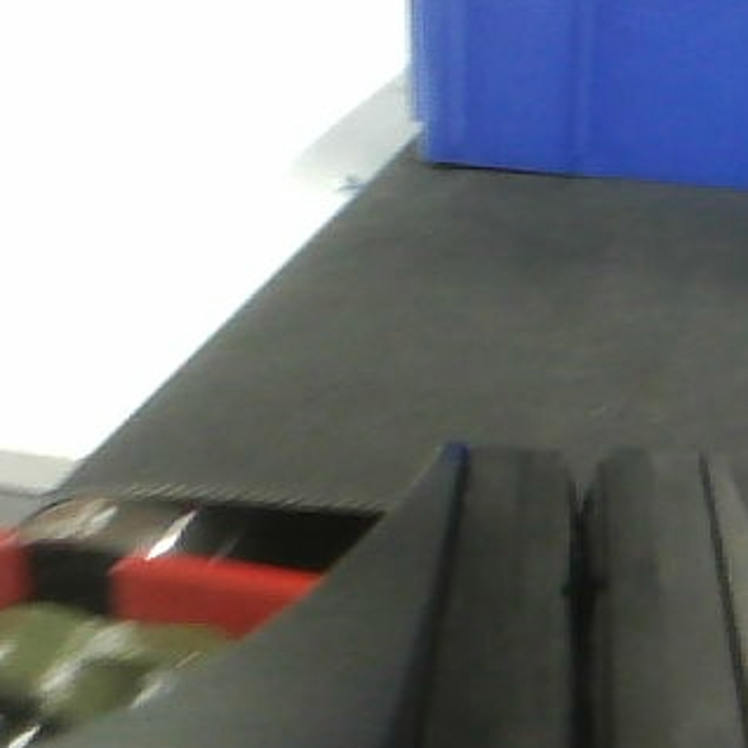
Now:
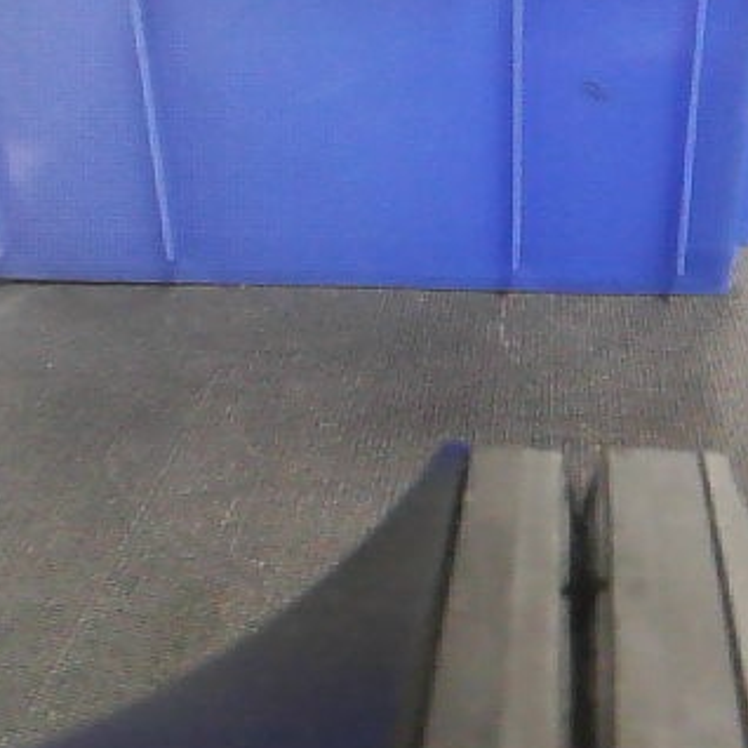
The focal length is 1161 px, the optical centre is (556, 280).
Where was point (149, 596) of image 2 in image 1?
[621, 349]
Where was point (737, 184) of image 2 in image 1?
out of view
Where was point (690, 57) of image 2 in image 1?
out of view
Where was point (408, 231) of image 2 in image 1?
out of view
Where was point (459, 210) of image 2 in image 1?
out of view
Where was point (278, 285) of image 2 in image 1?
[655, 182]
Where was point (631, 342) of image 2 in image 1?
out of view
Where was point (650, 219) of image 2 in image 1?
out of view
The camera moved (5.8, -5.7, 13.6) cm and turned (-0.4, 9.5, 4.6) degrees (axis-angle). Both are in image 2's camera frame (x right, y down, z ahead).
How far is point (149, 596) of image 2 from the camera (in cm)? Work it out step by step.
In image 1: (621, 349)
Lens distortion: small
With the camera's turn undone = (621, 349) rotated by (0.4, -9.5, -4.6) degrees = (433, 343)
Parallax in x = 433 − 149 = 284 px
Pixels from centre = 433 − 556 = -123 px
Depth = (focal length × move right − pixels from centre × move ahead) ÷ parallax = (1161 × 5.8 − (-123) × 13.6) ÷ 284 = (6733.8 − (-1672.8)) ÷ 284 = 8406.6 ÷ 284 = 29.6 cm
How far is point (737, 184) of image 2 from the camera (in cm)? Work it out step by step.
In image 1: out of view, so can't triangulate
Estimated depth ≈ 45.5 cm
